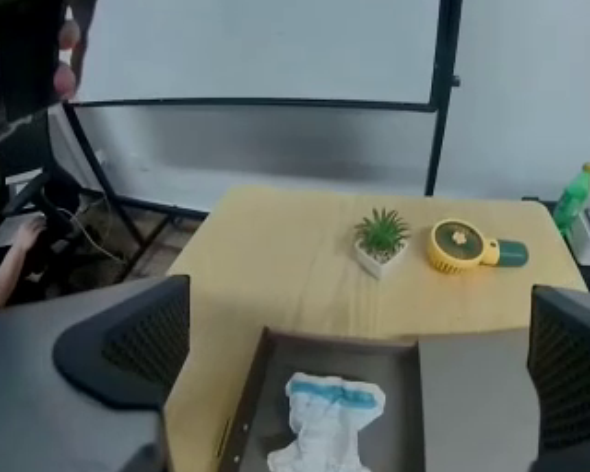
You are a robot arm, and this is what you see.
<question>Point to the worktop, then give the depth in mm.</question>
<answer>column 305, row 249, 434 mm</answer>
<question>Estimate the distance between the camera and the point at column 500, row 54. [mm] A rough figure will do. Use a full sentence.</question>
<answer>The z-distance from the camera to the point at column 500, row 54 is 544 mm.</answer>
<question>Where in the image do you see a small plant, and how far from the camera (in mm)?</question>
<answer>column 382, row 235, 345 mm</answer>
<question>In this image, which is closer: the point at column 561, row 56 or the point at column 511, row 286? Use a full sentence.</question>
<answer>When the point at column 561, row 56 and the point at column 511, row 286 are compared by distance to the camera, the closer is the point at column 511, row 286.</answer>
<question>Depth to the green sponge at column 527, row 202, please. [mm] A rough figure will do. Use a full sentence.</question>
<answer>I can't answer that: there isn't a green sponge in the photo.</answer>
